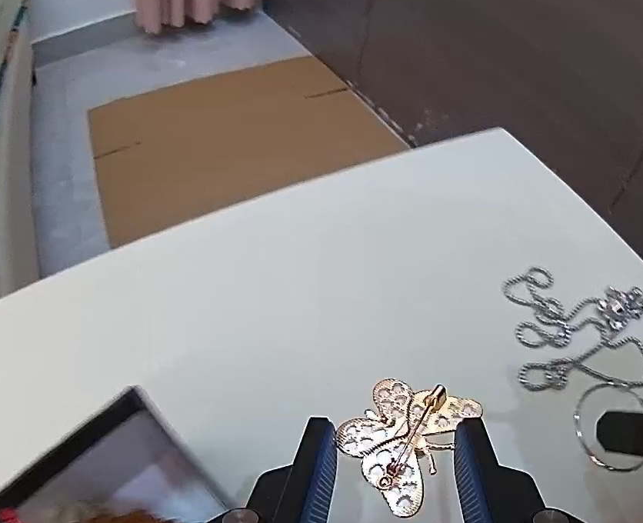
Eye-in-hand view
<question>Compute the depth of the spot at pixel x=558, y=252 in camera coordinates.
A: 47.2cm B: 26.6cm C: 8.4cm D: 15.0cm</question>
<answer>B</answer>
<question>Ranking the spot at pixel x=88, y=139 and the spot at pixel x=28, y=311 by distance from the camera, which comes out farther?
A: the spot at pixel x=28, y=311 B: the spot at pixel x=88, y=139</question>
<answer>B</answer>
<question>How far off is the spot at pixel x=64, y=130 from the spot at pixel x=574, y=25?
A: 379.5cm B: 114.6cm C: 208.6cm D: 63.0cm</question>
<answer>B</answer>
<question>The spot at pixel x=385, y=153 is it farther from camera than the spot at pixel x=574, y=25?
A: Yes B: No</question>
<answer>A</answer>
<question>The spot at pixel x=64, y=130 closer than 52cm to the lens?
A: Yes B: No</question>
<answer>B</answer>
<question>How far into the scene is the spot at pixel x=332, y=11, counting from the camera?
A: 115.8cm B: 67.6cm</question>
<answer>A</answer>
